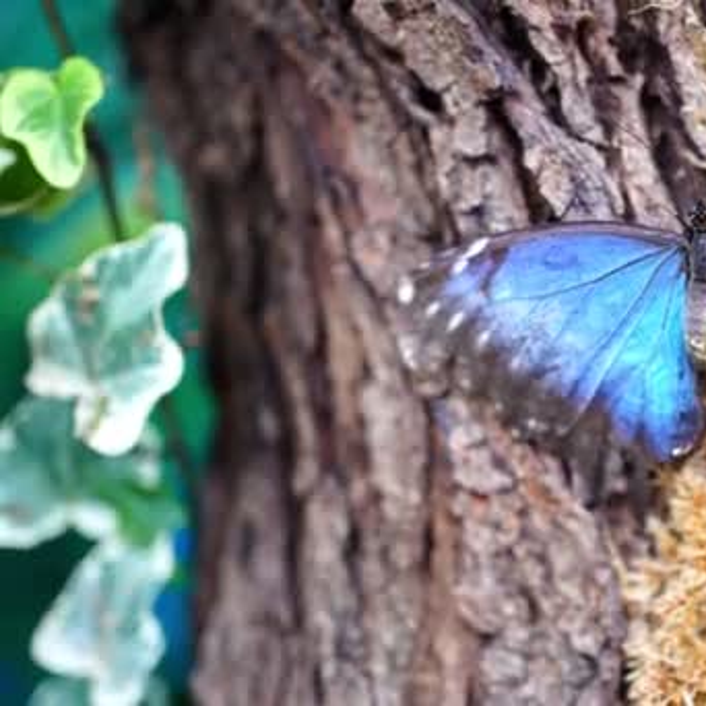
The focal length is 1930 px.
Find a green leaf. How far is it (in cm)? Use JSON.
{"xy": [112, 337], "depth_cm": 36.2}
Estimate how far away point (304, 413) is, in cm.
38.9
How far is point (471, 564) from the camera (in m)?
0.36
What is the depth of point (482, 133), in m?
0.34
